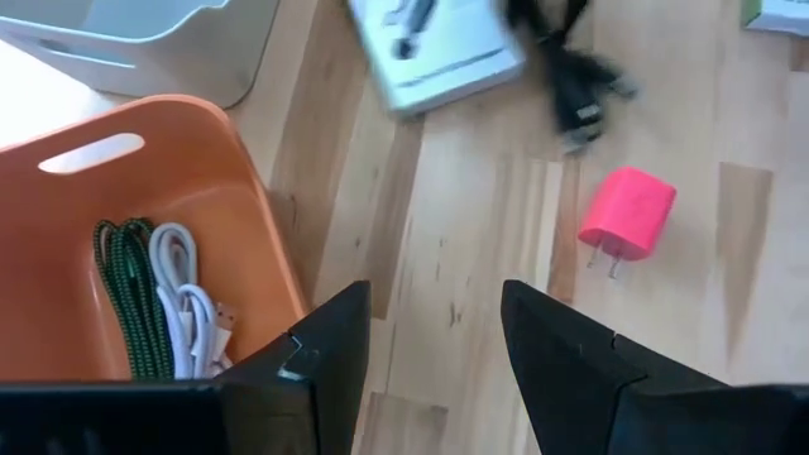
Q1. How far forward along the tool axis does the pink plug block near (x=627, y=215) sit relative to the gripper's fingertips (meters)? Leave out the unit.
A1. 0.108

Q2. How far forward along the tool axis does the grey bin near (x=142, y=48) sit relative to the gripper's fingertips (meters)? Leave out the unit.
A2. 0.110

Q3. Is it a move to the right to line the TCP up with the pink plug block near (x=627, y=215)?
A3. Yes

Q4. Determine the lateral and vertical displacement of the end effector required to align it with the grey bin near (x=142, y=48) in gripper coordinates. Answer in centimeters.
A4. 13.4 to the left, 7.1 up

